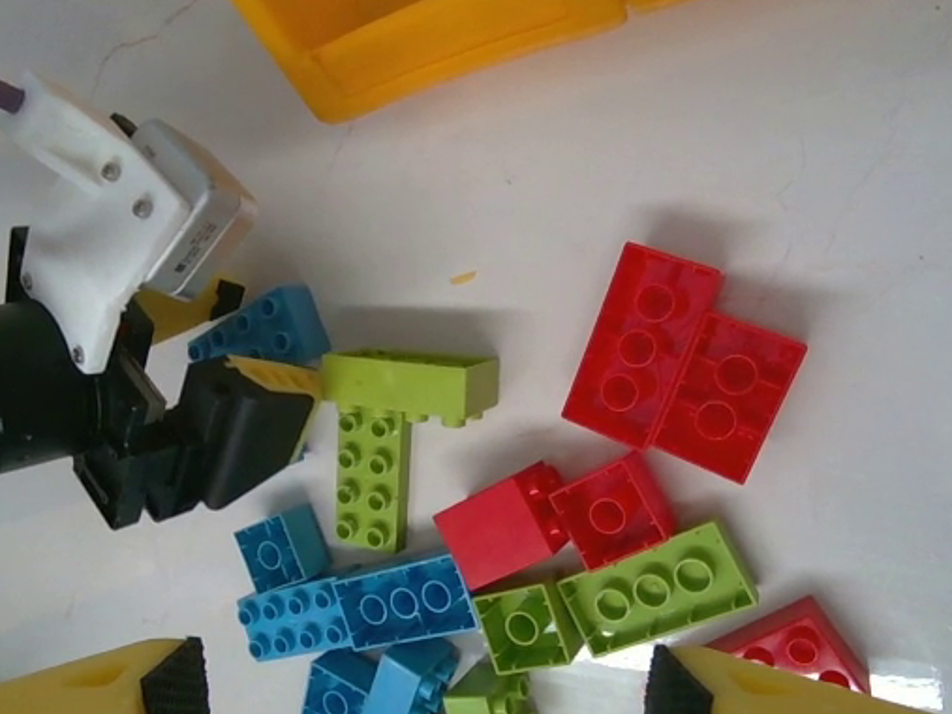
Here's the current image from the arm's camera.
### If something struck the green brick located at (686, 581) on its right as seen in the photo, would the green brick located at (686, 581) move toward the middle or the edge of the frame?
The middle

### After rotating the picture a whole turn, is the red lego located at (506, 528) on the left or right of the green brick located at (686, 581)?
Left

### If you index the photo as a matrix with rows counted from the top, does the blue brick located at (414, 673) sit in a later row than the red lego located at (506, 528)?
Yes

